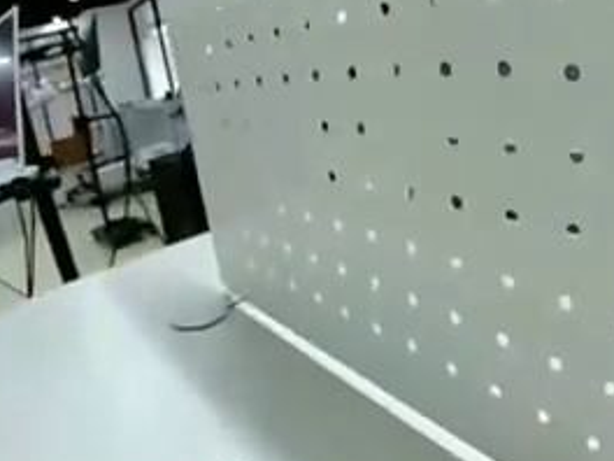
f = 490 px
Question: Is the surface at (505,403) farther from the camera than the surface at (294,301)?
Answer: No.

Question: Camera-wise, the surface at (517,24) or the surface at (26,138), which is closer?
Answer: For the surface at (517,24) versus the surface at (26,138), closer to the camera is the surface at (517,24).

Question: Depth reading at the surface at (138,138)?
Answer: From the lens, the surface at (138,138) is about 4522mm away.

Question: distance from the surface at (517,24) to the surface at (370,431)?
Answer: From the surface at (517,24) to the surface at (370,431) it is 205mm.

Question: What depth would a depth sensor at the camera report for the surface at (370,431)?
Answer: The distance from the camera to the surface at (370,431) comes out to 246mm.

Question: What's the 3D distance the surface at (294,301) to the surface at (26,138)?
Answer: As the crow flies, the surface at (294,301) to the surface at (26,138) is 490mm.

